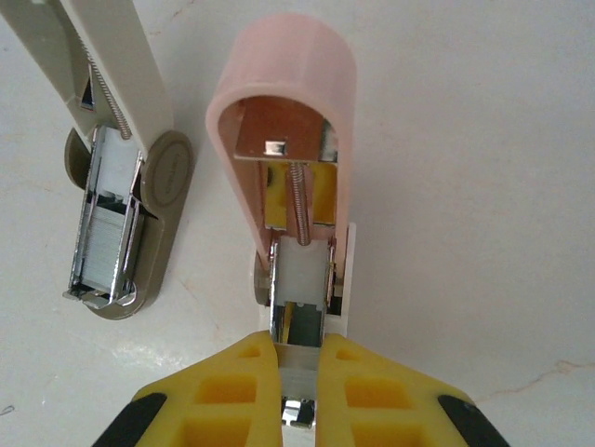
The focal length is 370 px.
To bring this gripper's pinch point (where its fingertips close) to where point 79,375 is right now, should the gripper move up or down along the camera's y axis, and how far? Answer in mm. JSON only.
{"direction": "down", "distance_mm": 22}

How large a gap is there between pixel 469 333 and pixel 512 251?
2.8 cm

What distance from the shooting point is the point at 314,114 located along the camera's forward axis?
0.057 m

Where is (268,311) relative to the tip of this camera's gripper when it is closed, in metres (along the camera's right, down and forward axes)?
(-0.009, -0.009, 0.007)

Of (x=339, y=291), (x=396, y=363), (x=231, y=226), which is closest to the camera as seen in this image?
(x=396, y=363)

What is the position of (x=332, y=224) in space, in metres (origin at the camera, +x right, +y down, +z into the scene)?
(0.009, 0.000, 0.088)

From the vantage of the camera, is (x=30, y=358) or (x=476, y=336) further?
(x=30, y=358)

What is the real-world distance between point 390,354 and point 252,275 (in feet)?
0.168

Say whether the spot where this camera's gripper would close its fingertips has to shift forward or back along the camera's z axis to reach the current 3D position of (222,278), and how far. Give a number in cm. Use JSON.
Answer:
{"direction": "forward", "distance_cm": 2.9}

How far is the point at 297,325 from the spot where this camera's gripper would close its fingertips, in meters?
0.007

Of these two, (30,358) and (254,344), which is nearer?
(254,344)

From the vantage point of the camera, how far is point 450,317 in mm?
113

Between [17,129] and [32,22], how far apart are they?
74 mm

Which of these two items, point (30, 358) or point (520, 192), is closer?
point (520, 192)

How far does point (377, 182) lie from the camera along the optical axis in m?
0.114

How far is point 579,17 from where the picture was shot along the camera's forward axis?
10.4 cm

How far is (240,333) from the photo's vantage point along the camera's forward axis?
12.3 cm

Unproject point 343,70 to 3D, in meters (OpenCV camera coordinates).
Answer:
(0.007, -0.023, 0.054)

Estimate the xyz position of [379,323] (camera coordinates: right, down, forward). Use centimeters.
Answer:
(2.7, 3.2, 11.6)

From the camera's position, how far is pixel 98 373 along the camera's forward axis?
5.20 inches

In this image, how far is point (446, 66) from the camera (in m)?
0.110

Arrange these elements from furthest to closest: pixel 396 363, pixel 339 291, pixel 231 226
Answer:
pixel 231 226 → pixel 339 291 → pixel 396 363

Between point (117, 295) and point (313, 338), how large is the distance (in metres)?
0.062

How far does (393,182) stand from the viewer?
11.3 centimetres

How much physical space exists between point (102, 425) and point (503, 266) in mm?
149

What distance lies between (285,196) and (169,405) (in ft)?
0.150

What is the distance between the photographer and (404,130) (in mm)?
112
